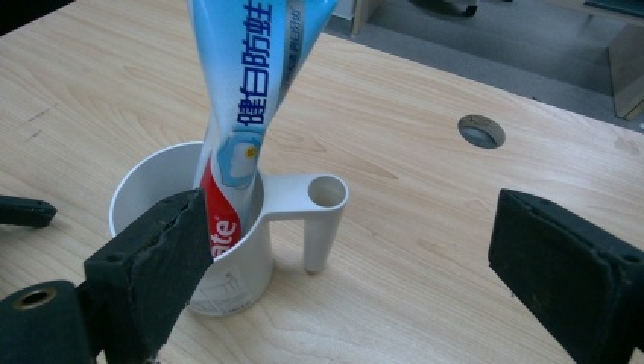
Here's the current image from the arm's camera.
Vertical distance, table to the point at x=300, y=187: 9.8 centimetres
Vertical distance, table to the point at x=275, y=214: 9.5 centimetres
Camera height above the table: 23.6 centimetres
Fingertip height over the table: 14.1 centimetres
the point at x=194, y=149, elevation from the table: 9.3 centimetres
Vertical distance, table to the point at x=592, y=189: 0.0 centimetres
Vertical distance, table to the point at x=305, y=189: 9.8 centimetres
